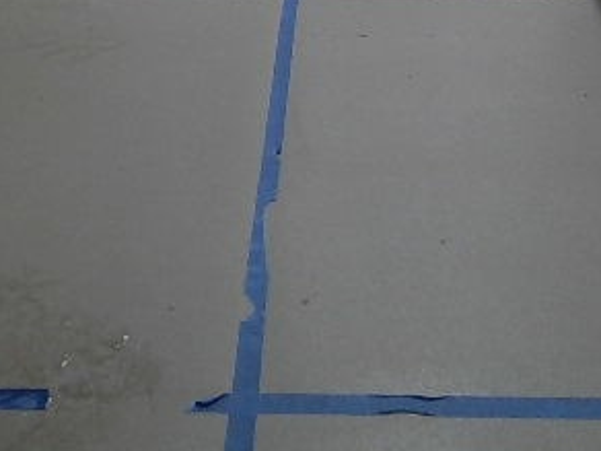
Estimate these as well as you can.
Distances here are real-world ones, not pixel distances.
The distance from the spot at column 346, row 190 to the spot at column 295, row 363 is 12 cm.
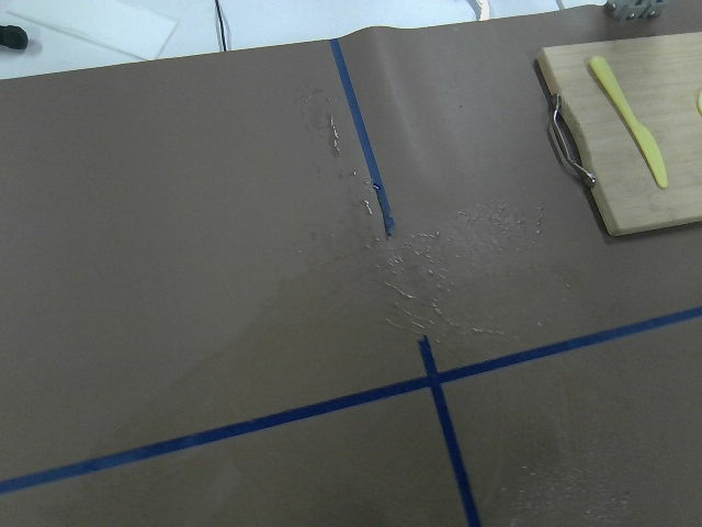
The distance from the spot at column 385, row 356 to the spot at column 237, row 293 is 15 cm.
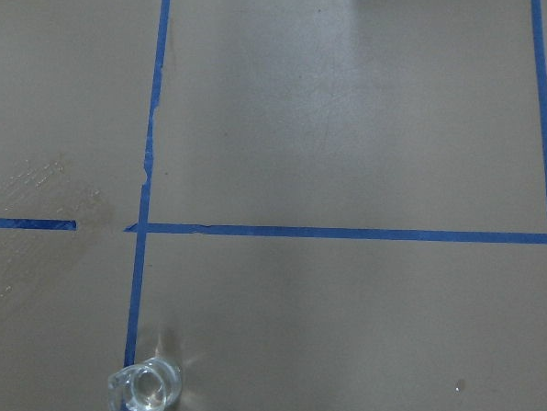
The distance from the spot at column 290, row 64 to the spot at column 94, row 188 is 24 cm.
